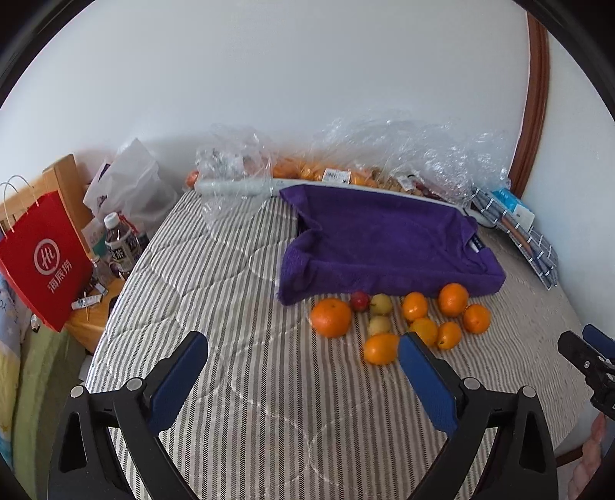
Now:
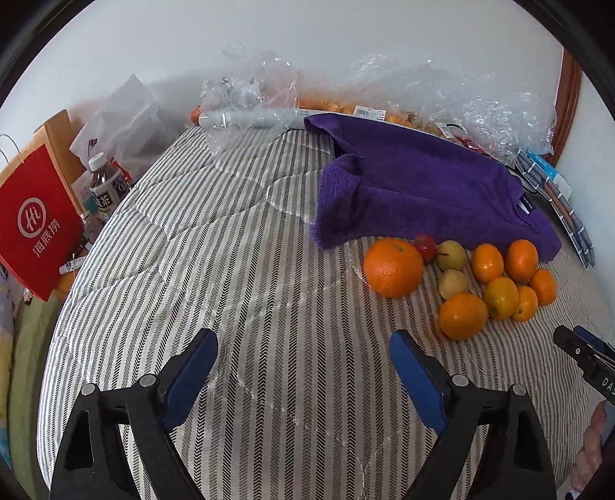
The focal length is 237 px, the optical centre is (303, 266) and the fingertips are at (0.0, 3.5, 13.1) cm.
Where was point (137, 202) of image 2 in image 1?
[152, 263]
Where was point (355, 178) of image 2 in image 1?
[306, 256]
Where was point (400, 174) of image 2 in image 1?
[358, 236]
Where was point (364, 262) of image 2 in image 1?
[311, 315]
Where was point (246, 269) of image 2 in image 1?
[236, 319]
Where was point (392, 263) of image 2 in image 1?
[326, 316]
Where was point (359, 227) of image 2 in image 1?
[313, 288]
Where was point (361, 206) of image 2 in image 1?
[312, 276]
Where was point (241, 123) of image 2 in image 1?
[229, 198]
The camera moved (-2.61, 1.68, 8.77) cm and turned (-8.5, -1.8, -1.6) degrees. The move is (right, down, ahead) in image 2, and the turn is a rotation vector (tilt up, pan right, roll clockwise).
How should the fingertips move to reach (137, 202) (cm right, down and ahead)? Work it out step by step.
Match in image 1: (152, 263)
Lens distortion: too large to triangulate
Depth: about 20.9 cm
Right of the camera: about -18.5 cm
Down from the camera: about -7.2 cm
From the fingertips = (right, down, depth) - fingertips = (-18.5, -7.2, 20.9) - (0.0, 3.5, 13.1) = (-18.5, -10.7, 7.8) cm
Between the fingers? no
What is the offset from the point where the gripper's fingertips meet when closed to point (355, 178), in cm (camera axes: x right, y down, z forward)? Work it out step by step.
Match in image 1: (306, 256)
Lens distortion: too large to triangulate
Depth: about 16.4 cm
Right of the camera: about 3.8 cm
Down from the camera: about -6.5 cm
From the fingertips = (right, down, depth) - fingertips = (3.8, -6.5, 16.4) - (0.0, 3.5, 13.1) = (3.8, -10.0, 3.3) cm
Between the fingers? no
